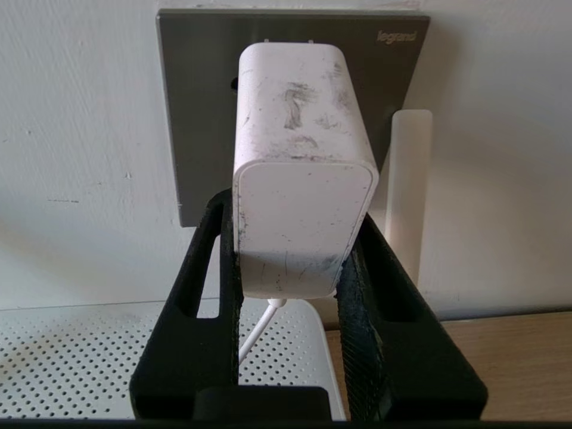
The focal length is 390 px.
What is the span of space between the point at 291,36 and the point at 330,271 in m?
0.079

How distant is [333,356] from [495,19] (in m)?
0.184

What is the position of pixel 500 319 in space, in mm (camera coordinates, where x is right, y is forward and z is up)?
(143, 271, -70)

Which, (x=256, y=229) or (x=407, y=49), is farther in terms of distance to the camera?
(x=407, y=49)

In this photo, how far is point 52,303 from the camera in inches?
8.72

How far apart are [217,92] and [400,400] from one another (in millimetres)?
114

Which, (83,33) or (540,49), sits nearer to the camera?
(83,33)

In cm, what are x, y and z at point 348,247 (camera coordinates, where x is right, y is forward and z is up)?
(1.5, 10.0, -0.8)

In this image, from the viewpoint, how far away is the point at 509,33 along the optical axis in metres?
0.160

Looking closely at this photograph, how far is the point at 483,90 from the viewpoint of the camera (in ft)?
0.576

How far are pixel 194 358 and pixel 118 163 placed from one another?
11.9cm

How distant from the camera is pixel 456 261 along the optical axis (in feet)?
0.833

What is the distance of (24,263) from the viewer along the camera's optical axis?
195 mm

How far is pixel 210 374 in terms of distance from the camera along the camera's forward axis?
0.068 metres

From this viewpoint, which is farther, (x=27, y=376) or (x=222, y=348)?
(x=27, y=376)

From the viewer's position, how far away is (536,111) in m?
0.189

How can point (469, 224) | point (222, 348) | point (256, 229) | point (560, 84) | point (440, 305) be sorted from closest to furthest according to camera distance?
1. point (222, 348)
2. point (256, 229)
3. point (560, 84)
4. point (469, 224)
5. point (440, 305)

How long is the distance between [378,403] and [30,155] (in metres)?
0.161

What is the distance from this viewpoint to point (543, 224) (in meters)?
0.248

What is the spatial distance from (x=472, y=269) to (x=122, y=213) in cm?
21.9

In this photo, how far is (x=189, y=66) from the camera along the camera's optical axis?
130 mm

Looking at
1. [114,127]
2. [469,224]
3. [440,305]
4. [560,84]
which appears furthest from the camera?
[440,305]

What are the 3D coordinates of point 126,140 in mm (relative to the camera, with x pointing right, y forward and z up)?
(-67, 156, 31)
